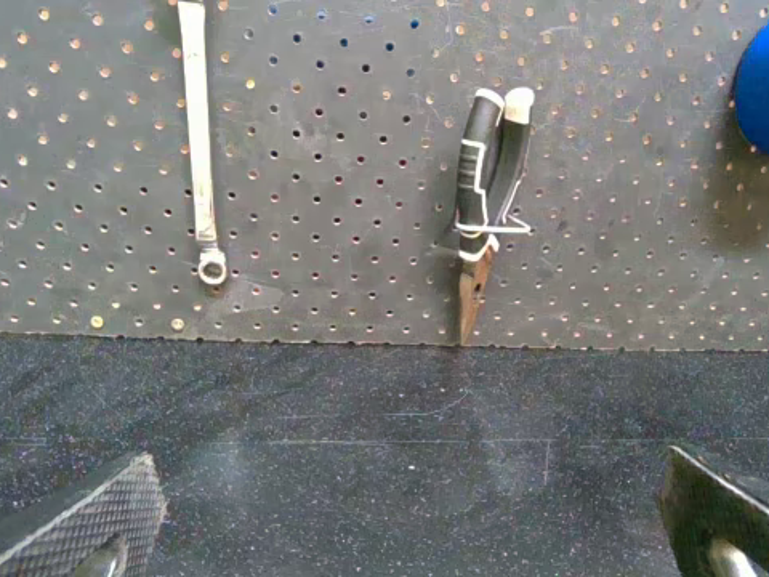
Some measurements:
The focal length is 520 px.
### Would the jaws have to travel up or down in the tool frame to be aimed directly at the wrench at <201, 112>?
Up

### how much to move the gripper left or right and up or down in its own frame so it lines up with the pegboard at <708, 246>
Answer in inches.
Right 7.9 inches, down 2.4 inches

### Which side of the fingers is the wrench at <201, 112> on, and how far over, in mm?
Left 126 millimeters

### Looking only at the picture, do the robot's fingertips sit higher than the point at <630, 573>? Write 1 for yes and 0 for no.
1

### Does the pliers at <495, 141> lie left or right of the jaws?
Right

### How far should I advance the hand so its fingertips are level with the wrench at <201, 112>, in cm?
About 22.7 centimeters

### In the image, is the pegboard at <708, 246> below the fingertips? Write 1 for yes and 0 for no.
0

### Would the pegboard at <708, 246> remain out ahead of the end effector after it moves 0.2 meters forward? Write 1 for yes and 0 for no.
1

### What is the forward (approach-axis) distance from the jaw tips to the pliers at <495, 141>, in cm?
About 25.5 centimeters

